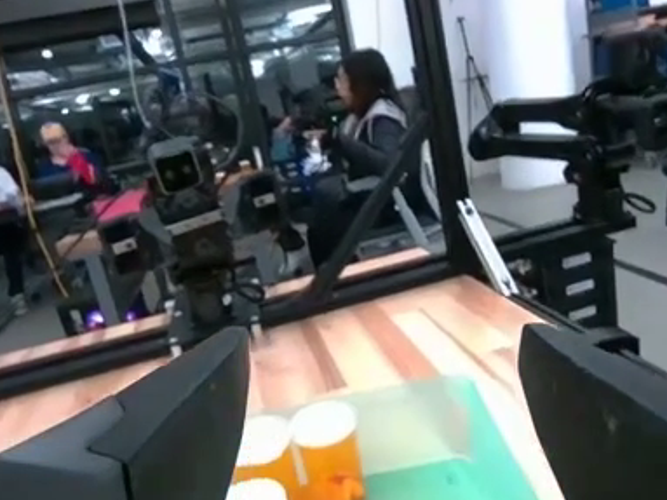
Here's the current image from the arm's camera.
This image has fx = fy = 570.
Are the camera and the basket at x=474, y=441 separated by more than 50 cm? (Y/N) N
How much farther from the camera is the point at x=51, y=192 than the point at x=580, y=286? The point at x=51, y=192 sits 274.6 cm further back.
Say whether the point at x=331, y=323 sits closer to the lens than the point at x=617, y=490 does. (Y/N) N
